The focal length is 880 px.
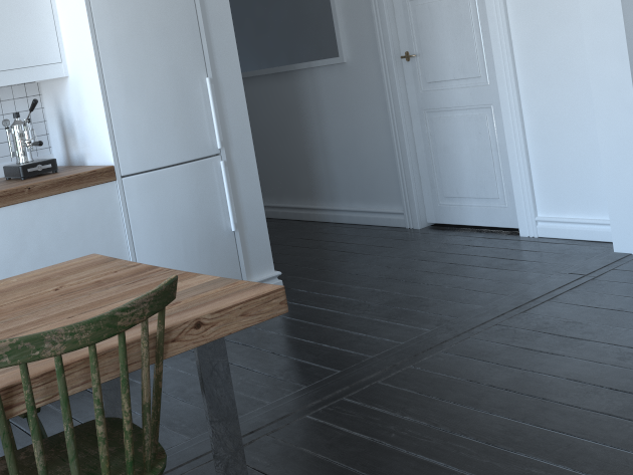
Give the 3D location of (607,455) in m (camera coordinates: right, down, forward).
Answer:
(0.80, 0.60, 2.61)

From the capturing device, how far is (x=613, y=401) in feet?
9.66

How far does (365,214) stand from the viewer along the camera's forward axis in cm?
627

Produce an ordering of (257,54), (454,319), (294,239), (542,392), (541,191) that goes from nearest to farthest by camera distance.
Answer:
1. (542,392)
2. (454,319)
3. (541,191)
4. (294,239)
5. (257,54)

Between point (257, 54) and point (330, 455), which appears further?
point (257, 54)

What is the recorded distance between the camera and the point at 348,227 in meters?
6.29

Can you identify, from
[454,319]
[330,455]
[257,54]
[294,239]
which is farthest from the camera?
[257,54]

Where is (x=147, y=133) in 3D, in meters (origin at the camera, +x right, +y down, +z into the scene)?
(-0.81, -0.50, 4.17)

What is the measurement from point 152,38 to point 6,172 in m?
0.97

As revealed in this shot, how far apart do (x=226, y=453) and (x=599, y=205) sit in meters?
3.24

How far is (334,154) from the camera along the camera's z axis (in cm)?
637

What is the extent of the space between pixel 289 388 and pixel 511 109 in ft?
7.80

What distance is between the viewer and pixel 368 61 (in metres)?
5.86

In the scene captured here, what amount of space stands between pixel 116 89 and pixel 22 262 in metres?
0.90

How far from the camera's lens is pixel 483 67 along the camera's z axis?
523 cm

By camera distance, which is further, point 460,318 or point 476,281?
point 476,281

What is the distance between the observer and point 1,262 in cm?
379

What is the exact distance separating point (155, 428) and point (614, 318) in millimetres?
2337

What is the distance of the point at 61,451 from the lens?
2044mm

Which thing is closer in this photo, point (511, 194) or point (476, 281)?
point (476, 281)

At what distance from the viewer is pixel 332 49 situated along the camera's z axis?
6068 mm

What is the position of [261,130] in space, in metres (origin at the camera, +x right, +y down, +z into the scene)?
(-0.43, -0.85, 6.97)

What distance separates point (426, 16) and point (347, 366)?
2683 mm
